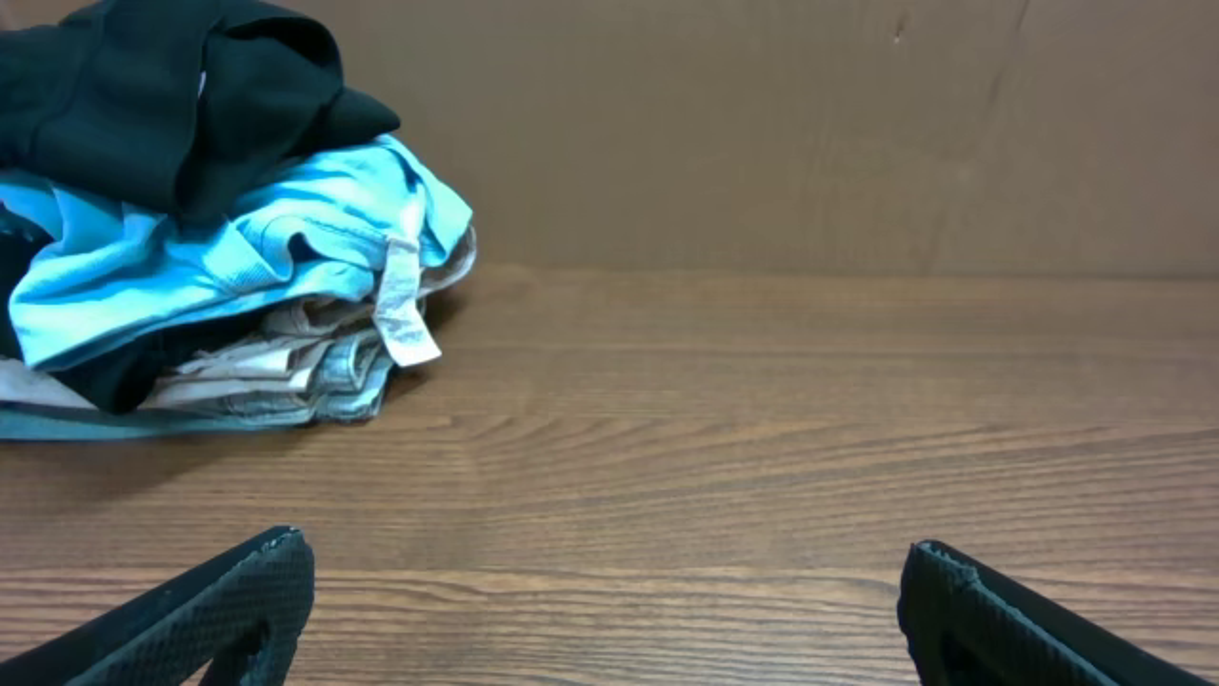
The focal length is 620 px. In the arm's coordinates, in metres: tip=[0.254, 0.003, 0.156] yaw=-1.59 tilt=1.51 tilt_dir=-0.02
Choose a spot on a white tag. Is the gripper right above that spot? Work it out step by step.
White tag: at (406, 313)
Spot straight below the gripper: below the picture
Error right in the picture ≈ -0.122 m
Error up in the picture ≈ 0.270 m
Picture right, in the arm's axes = (cos(yaw), sin(yaw)) = (cos(-1.59), sin(-1.59)) = (-0.019, -1.000)
Picture up, in the arm's axes = (-sin(yaw), cos(yaw)) = (1.000, -0.019)
Move = error right × picture right + error up × picture up = -0.122 × (-0.019, -1.000) + 0.270 × (1.000, -0.019) = (0.272, 0.117) m
New position = tip + move = (0.254, 0.003) + (0.272, 0.117) = (0.526, 0.120) m
Distance to move = √(0.272² + 0.117²) = 0.296 m
Lined up (within 0.02 m)? 0.296 ≥ 0.02, so no
